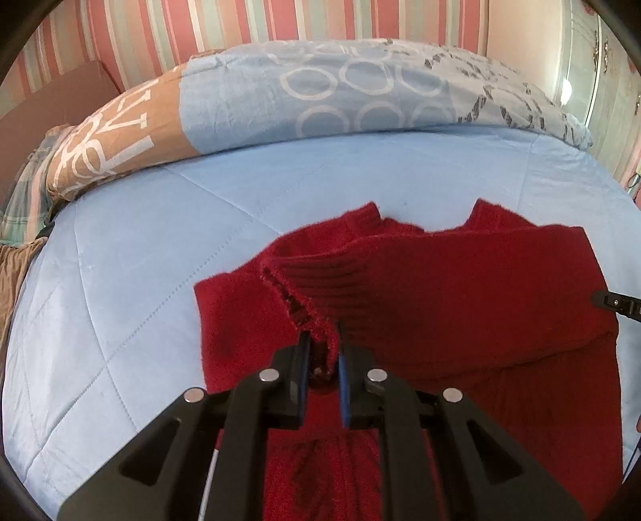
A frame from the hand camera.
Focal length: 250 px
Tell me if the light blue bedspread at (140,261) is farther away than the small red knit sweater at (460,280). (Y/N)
Y.
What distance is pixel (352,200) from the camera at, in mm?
281 mm.
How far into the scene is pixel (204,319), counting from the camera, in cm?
18.4 cm.
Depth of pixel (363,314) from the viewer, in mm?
137 mm.
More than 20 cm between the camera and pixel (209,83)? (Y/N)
Y.
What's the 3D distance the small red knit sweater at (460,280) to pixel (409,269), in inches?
1.5 in.
